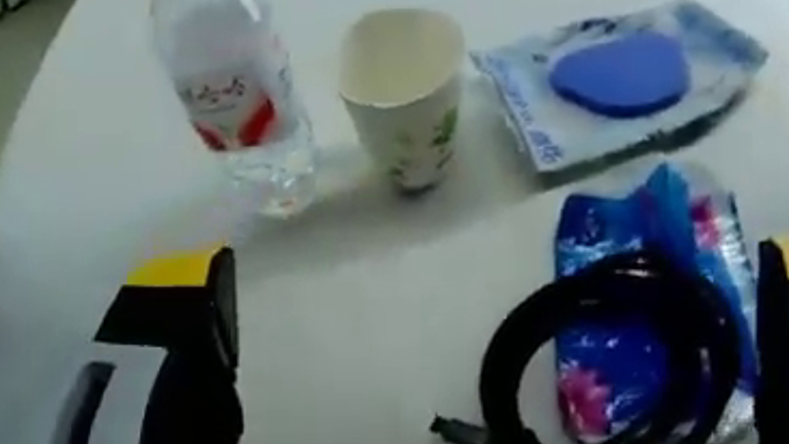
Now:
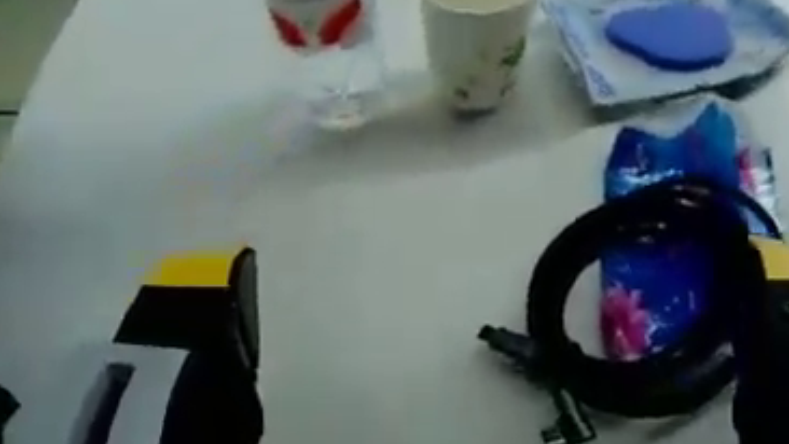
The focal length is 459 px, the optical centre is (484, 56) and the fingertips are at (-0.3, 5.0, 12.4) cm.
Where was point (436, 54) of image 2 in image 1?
[365, 136]
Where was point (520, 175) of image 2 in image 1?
[468, 250]
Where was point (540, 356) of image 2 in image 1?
[494, 443]
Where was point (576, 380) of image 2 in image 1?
out of view
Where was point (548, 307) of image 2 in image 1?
[501, 393]
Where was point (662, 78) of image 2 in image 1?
[613, 128]
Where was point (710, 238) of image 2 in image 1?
[663, 312]
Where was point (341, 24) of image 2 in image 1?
[258, 127]
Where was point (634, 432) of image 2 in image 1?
out of view
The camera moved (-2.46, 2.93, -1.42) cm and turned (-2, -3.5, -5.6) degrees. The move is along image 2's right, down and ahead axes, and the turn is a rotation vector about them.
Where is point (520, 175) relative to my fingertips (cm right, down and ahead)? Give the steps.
Same point in image 1: (468, 250)
Lens distortion: too large to triangulate
Estimated depth ≈ 23.6 cm
Right of the camera ≈ 1.9 cm
Down from the camera ≈ 6.3 cm
From the fingertips = (right, down, depth) - fingertips = (1.9, 6.3, 23.6) - (-0.3, 5.0, 12.4) = (2.2, 1.3, 11.2) cm
Is that point where the fingertips would close? no
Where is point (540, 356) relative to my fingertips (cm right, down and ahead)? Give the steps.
Same point in image 1: (494, 443)
Lens distortion: too large to triangulate
Estimated depth ≈ 14.8 cm
Right of the camera ≈ 2.2 cm
Down from the camera ≈ 11.5 cm
From the fingertips = (right, down, depth) - fingertips = (2.2, 11.5, 14.8) - (-0.3, 5.0, 12.4) = (2.5, 6.5, 2.4) cm
Is that point where the fingertips would close? no
